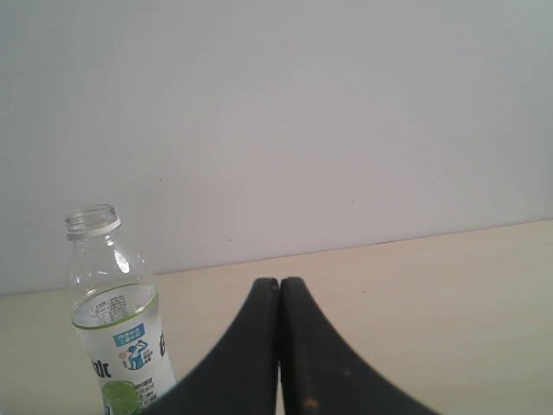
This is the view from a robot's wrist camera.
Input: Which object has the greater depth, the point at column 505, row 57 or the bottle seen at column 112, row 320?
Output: The point at column 505, row 57.
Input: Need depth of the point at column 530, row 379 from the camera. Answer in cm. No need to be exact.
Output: 41 centimetres.
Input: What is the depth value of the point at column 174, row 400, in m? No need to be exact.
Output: 0.06 metres.
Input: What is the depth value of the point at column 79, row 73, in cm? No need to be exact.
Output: 63 centimetres.
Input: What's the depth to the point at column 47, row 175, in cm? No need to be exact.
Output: 69 centimetres.
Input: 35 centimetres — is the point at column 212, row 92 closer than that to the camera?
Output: No.
